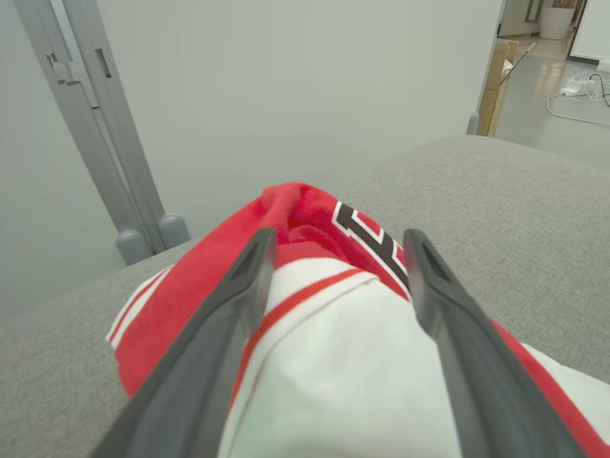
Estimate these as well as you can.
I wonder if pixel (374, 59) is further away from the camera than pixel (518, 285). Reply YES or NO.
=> YES
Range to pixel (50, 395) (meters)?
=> 0.192 m
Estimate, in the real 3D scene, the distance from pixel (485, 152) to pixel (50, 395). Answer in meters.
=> 0.565 m
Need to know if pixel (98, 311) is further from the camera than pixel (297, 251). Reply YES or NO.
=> YES
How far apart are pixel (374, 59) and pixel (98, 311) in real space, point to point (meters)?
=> 0.665 m
